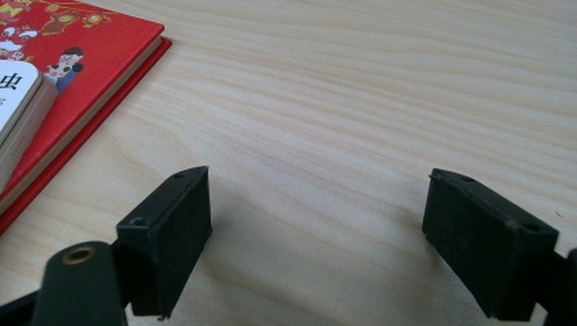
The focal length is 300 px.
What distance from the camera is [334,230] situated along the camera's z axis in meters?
0.103

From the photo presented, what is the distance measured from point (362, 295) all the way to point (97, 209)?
97mm

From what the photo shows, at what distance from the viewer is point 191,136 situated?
12.2 centimetres

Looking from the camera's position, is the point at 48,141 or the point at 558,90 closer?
the point at 48,141

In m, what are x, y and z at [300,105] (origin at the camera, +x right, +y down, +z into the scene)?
(0.005, -0.025, 0.131)

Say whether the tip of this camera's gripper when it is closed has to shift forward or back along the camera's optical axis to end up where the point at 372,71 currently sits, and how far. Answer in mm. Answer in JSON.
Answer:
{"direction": "forward", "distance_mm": 29}

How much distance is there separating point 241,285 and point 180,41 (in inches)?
4.88

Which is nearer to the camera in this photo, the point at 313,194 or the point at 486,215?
the point at 486,215

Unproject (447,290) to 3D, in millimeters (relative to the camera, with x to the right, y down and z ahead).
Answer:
(50, 40, 93)

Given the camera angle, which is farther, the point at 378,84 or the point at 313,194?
the point at 378,84

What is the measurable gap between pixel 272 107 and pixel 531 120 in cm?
11.2

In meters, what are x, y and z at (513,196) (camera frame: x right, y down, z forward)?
(0.084, 0.012, 0.109)

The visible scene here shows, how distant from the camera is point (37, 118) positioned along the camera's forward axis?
110 mm

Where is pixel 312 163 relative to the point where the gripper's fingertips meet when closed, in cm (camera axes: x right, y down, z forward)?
(0.1, -0.6, 0.4)

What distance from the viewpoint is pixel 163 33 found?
0.155 metres

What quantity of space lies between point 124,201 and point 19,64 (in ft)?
0.217

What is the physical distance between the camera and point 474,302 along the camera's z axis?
0.091 m

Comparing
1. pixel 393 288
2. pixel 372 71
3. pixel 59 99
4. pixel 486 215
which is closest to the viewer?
pixel 486 215

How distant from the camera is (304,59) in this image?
0.145 m

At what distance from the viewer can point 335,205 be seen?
10.7 cm

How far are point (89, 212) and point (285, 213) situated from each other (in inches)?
2.78

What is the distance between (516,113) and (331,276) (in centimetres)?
10.9

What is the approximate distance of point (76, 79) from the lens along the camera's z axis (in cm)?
12.3

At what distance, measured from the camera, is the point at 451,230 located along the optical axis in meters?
0.077

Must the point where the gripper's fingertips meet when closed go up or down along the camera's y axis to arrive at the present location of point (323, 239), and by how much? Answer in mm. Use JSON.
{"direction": "down", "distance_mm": 20}

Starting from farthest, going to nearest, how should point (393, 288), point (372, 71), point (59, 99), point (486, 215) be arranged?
point (372, 71) → point (59, 99) → point (393, 288) → point (486, 215)

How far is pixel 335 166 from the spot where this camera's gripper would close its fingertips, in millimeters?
11
